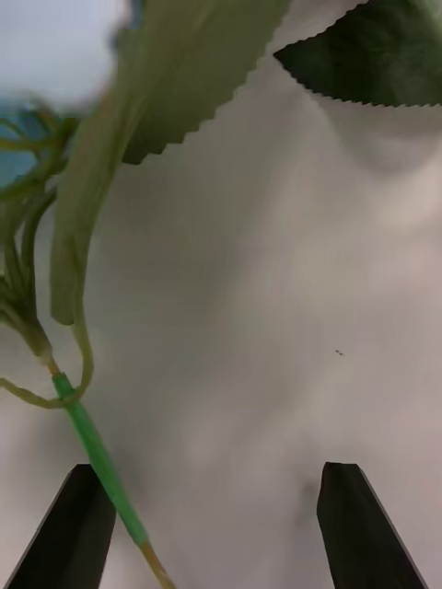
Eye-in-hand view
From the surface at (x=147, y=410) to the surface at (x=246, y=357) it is 33 millimetres.
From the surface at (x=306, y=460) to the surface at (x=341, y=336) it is 39 millimetres.
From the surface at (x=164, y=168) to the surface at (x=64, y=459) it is 92 millimetres.
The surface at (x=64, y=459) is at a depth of 105 millimetres.
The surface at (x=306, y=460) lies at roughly 108 millimetres from the camera.
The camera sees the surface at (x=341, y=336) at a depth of 111 millimetres.
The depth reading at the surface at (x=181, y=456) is 107 millimetres.
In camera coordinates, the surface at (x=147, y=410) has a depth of 107 millimetres.
